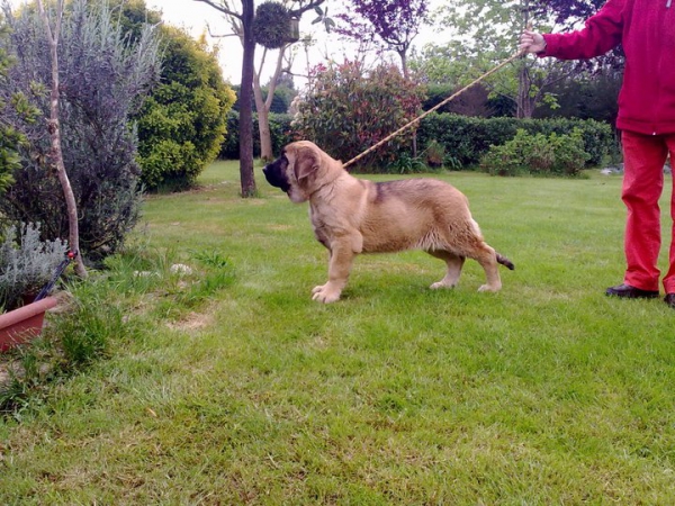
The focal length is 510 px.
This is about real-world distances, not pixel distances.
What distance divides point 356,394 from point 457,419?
563mm

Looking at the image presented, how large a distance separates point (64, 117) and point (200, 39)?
8.18 m

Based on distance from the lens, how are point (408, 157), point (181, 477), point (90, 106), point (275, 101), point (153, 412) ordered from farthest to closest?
point (275, 101) > point (408, 157) > point (90, 106) > point (153, 412) > point (181, 477)

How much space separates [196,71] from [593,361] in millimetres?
10701

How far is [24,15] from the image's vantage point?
187 inches

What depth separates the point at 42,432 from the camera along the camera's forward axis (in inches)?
97.0

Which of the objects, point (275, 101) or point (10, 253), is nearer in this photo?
point (10, 253)

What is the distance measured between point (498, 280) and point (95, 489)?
3.62m

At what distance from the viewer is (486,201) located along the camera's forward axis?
10797 mm

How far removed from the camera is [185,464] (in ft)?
7.27

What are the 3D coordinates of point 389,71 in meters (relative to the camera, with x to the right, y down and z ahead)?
(1.72, -5.97, 16.72)

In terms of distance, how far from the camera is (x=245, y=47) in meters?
10.4

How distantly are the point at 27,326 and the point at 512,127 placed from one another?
61.2 feet

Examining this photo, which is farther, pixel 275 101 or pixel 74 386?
pixel 275 101

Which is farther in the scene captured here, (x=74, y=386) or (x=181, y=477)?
(x=74, y=386)

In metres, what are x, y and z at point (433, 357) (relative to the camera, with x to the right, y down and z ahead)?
(0.60, 0.65, 3.18)

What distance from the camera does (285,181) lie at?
174 inches

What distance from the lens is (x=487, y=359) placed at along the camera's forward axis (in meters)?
3.11

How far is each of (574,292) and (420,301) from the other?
4.89 feet

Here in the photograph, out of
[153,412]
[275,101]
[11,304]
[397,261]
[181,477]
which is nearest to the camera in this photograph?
[181,477]

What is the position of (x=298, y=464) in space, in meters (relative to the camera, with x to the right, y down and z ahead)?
(-0.17, 0.92, 2.20)

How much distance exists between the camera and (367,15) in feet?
68.9

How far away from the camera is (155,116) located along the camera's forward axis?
10812 millimetres
